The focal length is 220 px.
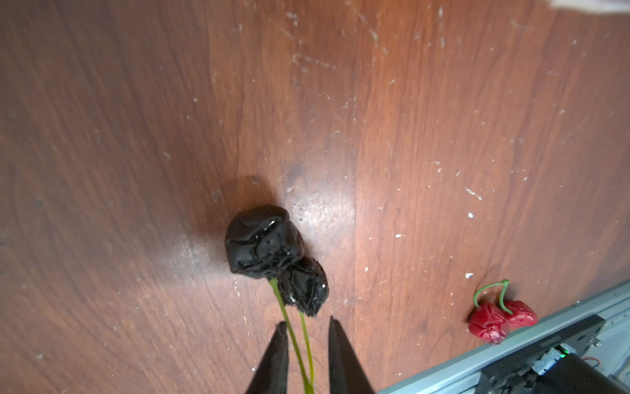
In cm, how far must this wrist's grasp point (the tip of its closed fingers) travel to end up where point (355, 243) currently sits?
5.5

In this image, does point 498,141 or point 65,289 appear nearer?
point 65,289

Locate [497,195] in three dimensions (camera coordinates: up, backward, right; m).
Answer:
(0.006, -0.154, 0.131)

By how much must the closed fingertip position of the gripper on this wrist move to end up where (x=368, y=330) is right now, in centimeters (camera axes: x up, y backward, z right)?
(-3.7, -7.3, 4.6)

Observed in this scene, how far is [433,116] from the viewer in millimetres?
115

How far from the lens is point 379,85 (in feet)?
0.329

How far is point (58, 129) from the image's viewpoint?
0.074m

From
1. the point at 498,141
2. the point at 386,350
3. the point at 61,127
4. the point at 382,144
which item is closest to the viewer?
the point at 61,127

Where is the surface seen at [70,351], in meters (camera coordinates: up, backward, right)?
(-0.064, -0.104, -0.113)

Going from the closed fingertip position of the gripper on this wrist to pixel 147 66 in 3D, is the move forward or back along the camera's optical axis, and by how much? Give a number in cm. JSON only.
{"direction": "back", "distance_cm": 2.0}

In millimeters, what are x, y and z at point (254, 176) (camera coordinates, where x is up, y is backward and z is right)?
(12, -98, -25)

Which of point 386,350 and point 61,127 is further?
point 386,350

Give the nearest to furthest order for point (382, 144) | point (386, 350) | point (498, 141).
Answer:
point (382, 144) → point (498, 141) → point (386, 350)

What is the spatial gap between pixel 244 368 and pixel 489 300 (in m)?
0.217

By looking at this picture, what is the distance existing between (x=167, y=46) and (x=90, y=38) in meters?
0.021

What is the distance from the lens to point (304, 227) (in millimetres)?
116

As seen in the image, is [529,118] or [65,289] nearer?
[65,289]

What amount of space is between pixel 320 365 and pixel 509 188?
0.180m

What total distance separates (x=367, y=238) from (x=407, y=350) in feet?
0.420

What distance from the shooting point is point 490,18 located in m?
0.105

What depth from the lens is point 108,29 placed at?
68 millimetres

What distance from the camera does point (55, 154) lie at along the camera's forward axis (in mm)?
76

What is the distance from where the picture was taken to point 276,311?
132mm

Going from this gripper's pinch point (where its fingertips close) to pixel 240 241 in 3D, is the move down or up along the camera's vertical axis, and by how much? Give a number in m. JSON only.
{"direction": "up", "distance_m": 0.037}

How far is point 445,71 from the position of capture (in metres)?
0.107

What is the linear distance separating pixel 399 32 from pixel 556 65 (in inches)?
4.21

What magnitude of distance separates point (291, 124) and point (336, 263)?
0.078 metres
